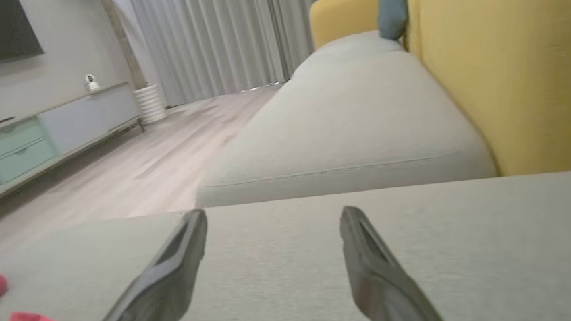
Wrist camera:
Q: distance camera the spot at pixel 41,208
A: ~187.8 centimetres
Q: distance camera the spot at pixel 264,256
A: ~32.1 centimetres
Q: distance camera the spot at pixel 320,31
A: ~280.2 centimetres
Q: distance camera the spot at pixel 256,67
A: ~387.8 centimetres
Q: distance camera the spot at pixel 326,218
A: ~36.8 centimetres
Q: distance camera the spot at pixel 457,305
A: ~21.9 centimetres
